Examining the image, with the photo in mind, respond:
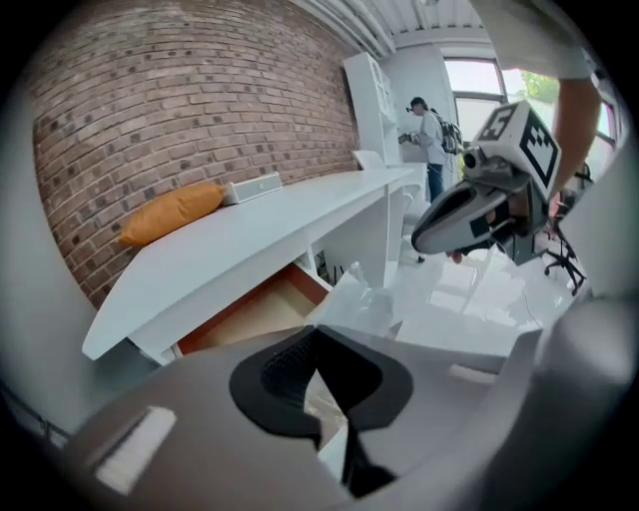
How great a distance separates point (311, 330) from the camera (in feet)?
0.328

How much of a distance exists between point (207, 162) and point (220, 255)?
0.666 m

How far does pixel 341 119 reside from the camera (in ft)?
3.748

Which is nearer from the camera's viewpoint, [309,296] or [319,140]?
[309,296]

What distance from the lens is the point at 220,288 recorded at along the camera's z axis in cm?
18.6

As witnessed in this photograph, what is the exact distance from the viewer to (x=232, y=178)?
2.039 ft

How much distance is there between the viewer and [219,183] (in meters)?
0.582

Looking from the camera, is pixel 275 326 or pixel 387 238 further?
pixel 387 238

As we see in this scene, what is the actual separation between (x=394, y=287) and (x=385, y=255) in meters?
0.384

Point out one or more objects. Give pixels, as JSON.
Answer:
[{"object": "clear bag", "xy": [364, 300]}]

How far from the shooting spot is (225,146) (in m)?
0.548

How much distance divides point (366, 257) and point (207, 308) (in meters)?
0.860

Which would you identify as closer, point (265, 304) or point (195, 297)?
point (195, 297)

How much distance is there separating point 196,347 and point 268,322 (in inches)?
6.97

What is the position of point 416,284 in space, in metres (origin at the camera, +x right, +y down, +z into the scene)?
(0.763, 0.234, 1.040)

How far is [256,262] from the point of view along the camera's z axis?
0.724 feet

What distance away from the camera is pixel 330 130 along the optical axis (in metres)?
1.067

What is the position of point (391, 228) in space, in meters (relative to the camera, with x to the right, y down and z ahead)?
(0.528, -0.193, 1.016)
